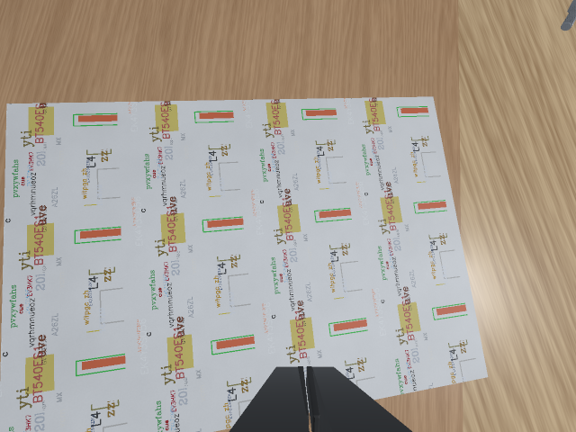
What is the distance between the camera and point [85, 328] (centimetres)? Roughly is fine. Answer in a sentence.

The estimated depth of point [85, 328] from the camera is 19 cm.

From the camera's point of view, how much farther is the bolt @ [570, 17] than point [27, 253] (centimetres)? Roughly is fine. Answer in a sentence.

The bolt @ [570, 17] sits deeper in the scene than point [27, 253], by 10 cm.

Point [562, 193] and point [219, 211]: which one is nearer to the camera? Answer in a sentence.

Measured from the camera, the closer of point [562, 193] and point [219, 211] is point [219, 211].

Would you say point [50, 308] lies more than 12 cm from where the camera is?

yep

